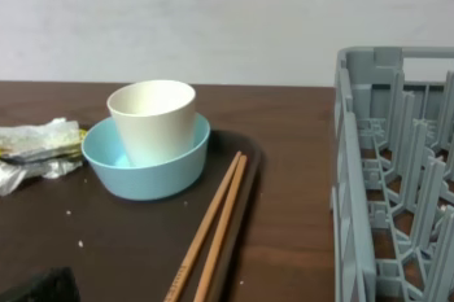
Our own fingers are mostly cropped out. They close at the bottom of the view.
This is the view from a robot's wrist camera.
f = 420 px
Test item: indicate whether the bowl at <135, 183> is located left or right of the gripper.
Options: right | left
left
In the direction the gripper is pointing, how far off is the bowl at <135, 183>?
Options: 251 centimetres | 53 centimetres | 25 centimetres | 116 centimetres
25 centimetres
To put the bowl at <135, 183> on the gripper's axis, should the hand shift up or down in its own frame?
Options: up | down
down
